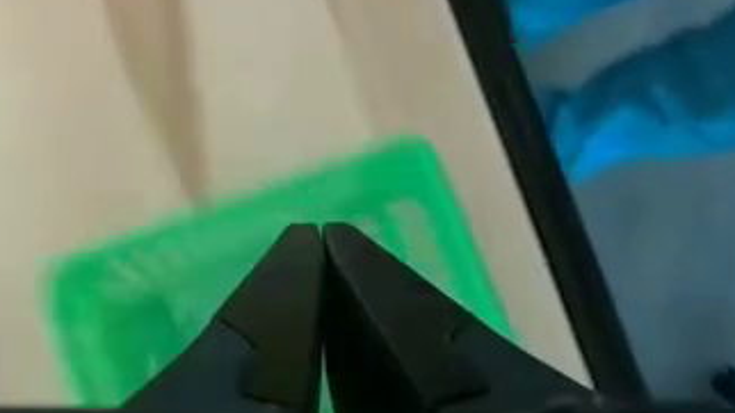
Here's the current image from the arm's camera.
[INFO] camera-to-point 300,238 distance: 9.9 centimeters
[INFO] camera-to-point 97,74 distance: 23.6 centimeters
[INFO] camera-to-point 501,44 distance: 30.3 centimeters
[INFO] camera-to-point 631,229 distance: 138.3 centimeters
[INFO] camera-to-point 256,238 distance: 20.6 centimeters
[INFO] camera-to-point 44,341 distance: 21.7 centimeters
